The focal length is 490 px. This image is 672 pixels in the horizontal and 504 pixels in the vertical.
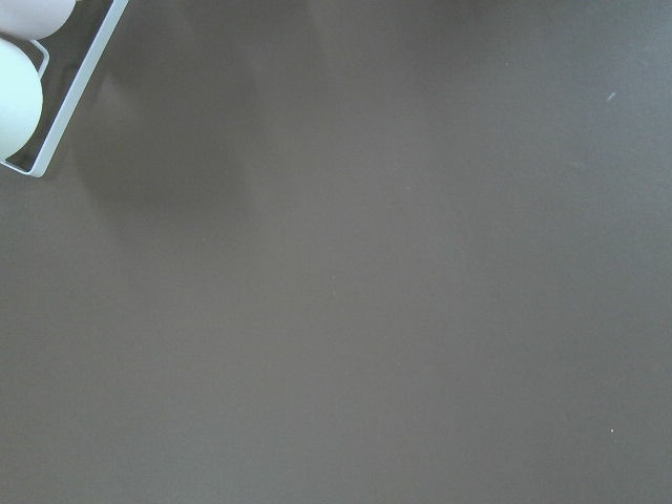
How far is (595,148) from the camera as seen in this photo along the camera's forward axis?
33.8cm

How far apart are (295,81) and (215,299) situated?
0.515ft

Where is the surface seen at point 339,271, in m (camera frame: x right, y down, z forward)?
(0.002, 0.011, 0.334)

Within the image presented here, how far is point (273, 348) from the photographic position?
33.4 centimetres

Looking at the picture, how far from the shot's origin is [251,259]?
33.3 centimetres

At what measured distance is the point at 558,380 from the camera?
1.117 ft

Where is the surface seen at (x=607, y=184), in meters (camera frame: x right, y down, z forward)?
(0.188, -0.049, 0.339)

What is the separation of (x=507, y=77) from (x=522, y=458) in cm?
26.4

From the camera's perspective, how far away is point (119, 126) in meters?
0.328

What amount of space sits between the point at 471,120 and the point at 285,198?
13.9cm

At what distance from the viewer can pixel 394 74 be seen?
331 millimetres

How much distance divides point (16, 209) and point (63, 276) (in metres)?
0.055

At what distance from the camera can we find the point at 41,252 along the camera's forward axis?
328 mm

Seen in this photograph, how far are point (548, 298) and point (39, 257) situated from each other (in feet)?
1.144

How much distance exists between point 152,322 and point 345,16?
0.803ft

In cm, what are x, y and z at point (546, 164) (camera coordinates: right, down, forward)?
(14.5, -6.3, 33.8)

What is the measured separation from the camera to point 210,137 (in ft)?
1.078

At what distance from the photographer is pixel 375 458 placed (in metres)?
0.338
